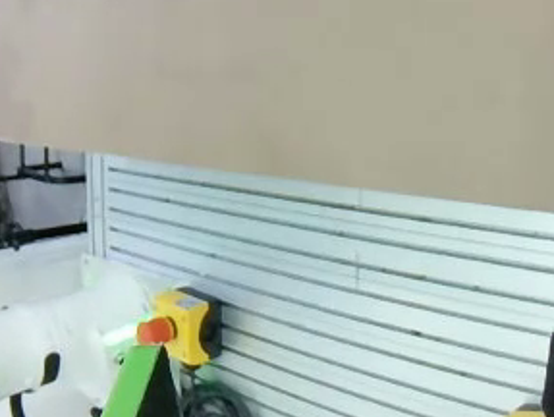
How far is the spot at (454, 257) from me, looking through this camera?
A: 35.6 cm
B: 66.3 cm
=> B
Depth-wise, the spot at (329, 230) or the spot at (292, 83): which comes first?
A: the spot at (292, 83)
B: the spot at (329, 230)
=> A
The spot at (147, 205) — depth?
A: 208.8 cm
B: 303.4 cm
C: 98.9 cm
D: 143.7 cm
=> C
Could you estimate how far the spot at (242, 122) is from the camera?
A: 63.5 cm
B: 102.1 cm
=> A
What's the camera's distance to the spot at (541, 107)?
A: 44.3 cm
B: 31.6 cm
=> A
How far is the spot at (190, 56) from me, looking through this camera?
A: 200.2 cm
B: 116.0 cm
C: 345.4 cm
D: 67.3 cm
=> D
